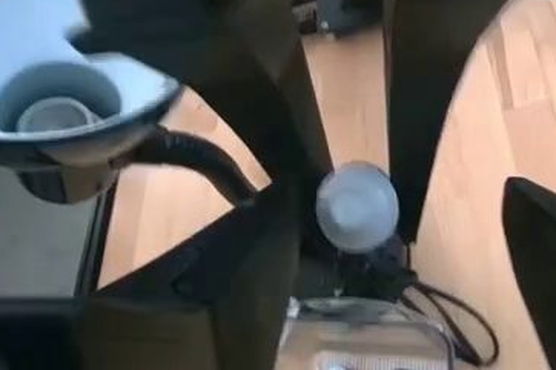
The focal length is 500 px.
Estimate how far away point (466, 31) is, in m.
0.098
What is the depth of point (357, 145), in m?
0.535
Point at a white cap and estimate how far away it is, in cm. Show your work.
Position in the image: (355, 197)
Endpoints: (338, 168), (377, 246)
Apparent size = √((377 - 338)² + (246 - 168)²) = 87 px
Actual size ≈ 1.8 cm
Depth = focal length × actual size / apparent size = 500 × 1.8 / 87 = 10.3 cm
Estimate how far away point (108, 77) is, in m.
0.265
